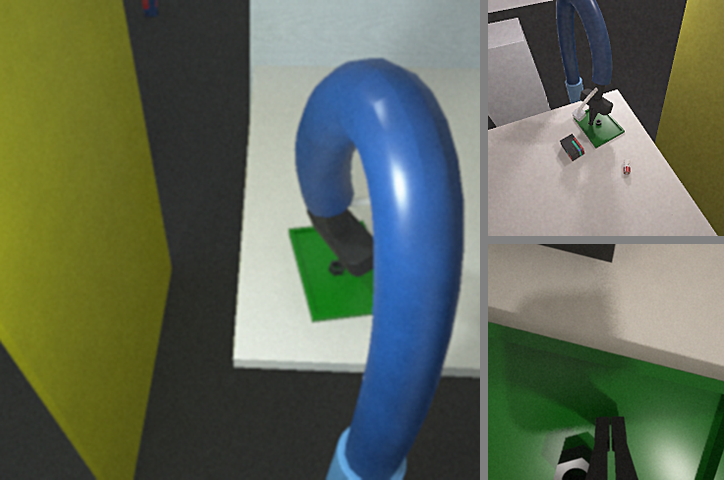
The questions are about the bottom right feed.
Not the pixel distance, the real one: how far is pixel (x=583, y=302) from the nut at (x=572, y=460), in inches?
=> I get 3.8 inches.
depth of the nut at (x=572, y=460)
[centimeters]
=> It's roughly 10.1 centimeters from the lens.
